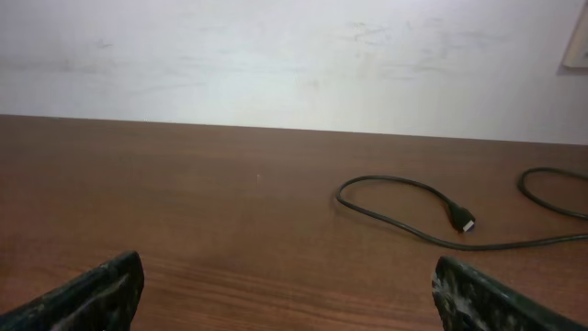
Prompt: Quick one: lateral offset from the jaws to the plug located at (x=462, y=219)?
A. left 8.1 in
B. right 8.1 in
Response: B

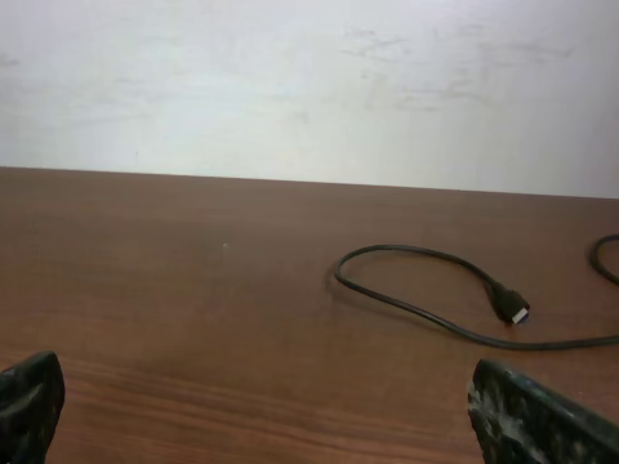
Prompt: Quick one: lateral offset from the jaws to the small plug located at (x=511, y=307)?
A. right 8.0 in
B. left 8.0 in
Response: A

